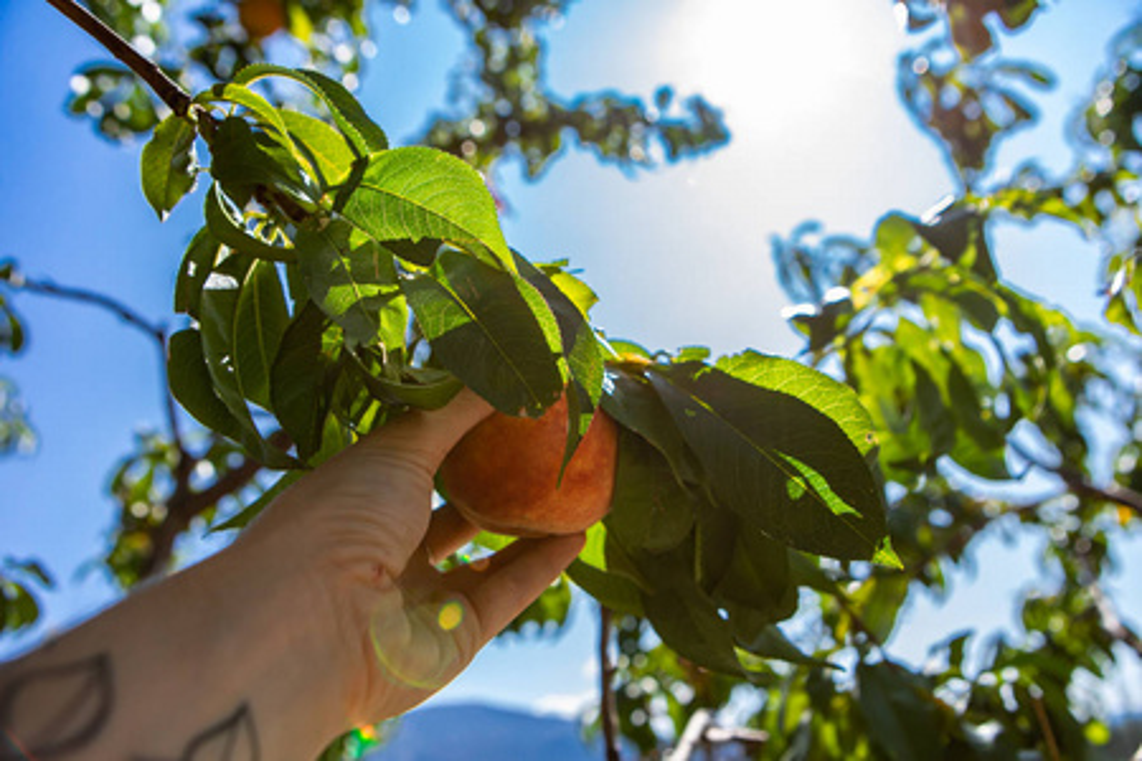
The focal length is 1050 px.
Q: check: width of the green leaf near (777,460) < 6 cm?
(a) Yes (b) No
A: (a)
Q: Determine the distance from the green leaf near (777,460) to the ripe peach near (531,475).
(a) 6.3 cm (b) 9.6 cm
A: (b)
Q: I'd like the real length of the ripe peach near (531,475), please.
(a) 9.5 cm (b) 13.5 cm (c) 6.7 cm
A: (c)
